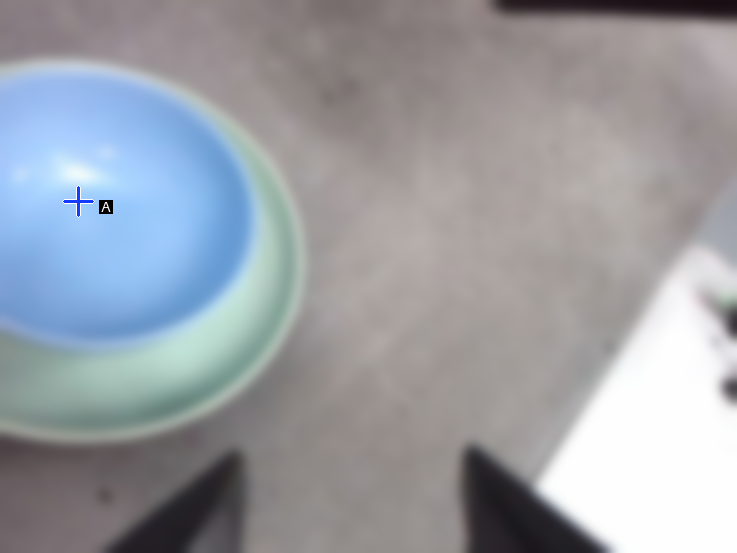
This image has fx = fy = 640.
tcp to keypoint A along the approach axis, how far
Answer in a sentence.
I'd say 19 centimeters.
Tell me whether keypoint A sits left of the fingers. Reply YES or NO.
YES
